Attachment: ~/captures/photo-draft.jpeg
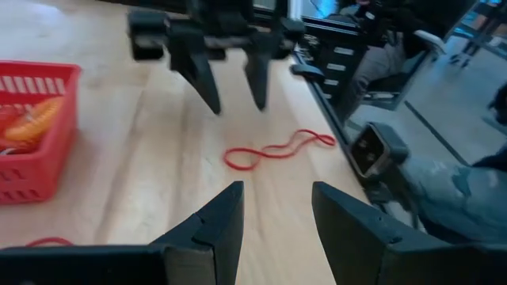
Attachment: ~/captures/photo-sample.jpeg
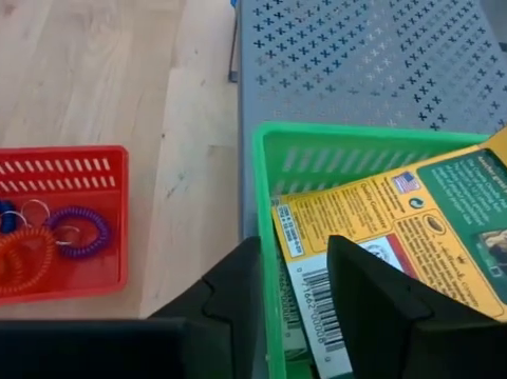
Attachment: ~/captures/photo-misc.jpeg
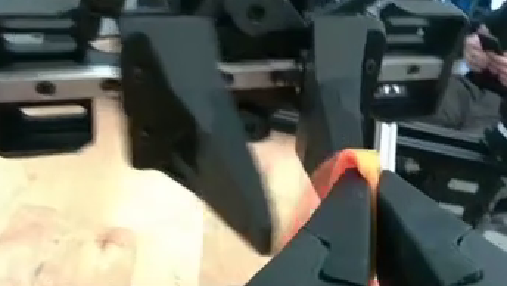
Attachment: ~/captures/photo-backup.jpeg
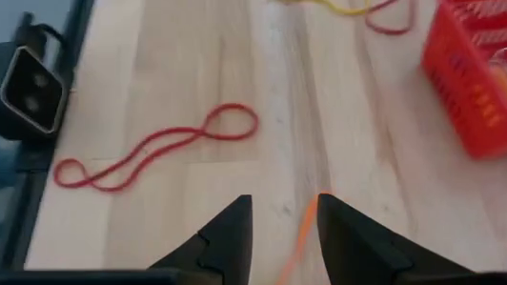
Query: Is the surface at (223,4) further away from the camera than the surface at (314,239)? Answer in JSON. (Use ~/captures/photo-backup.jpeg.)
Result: {"answer": true}
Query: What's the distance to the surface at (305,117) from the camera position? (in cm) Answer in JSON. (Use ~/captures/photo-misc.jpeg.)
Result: {"answer_cm": 18}
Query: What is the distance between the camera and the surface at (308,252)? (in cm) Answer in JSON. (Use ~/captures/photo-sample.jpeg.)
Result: {"answer_cm": 14}
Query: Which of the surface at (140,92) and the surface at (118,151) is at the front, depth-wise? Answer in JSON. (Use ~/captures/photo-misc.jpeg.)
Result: {"answer": "surface at (140,92)"}
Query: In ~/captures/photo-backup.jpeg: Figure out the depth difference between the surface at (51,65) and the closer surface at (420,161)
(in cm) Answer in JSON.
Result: {"answer_cm": 4}
